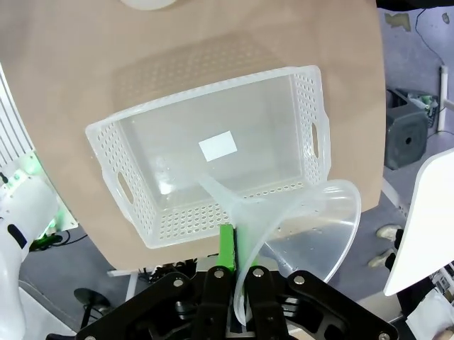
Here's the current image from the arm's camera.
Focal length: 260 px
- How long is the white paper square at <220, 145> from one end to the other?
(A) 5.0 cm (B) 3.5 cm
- (A) 5.0 cm
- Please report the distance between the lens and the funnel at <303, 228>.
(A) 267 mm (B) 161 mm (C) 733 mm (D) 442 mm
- (B) 161 mm
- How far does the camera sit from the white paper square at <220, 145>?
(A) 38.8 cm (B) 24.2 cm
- (A) 38.8 cm
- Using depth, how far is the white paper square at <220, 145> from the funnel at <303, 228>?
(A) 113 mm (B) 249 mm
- (B) 249 mm
